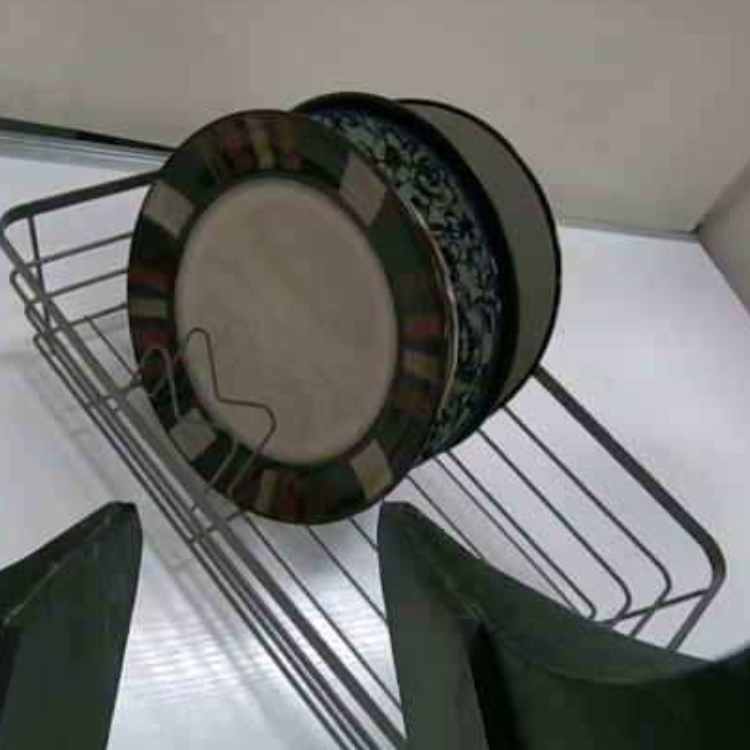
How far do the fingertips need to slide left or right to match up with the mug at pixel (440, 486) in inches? mug not found
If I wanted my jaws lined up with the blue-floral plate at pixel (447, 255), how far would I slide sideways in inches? right: 3.5 inches
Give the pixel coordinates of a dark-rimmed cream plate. (289, 312)
